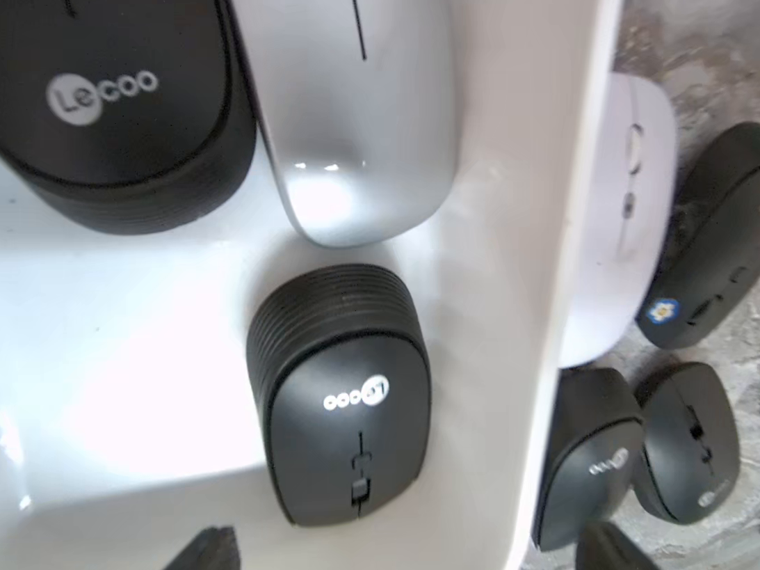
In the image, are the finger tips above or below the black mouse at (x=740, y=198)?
below
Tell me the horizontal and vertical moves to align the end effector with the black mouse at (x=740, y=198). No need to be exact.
right: 0.13 meters; up: 0.03 meters
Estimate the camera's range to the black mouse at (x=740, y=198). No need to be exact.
about 0.19 meters
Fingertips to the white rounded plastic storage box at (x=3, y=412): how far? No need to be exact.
about 0.12 meters
